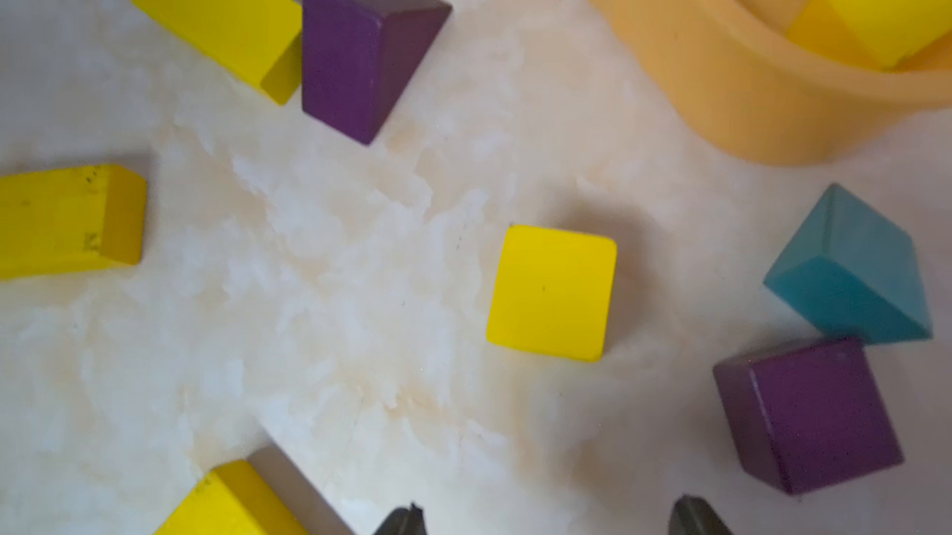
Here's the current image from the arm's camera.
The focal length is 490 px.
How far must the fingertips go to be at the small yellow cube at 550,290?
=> 5.2 cm
